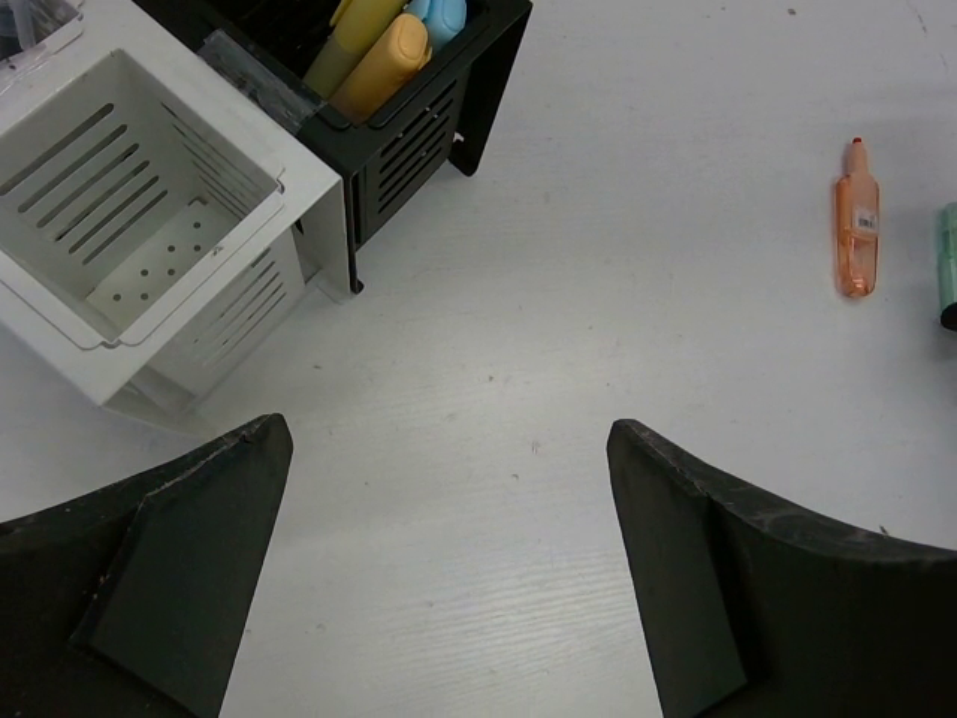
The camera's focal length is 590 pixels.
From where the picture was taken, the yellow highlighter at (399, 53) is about 213 mm away.
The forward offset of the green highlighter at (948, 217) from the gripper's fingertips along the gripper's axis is 252 mm.
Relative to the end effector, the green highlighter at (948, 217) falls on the right.
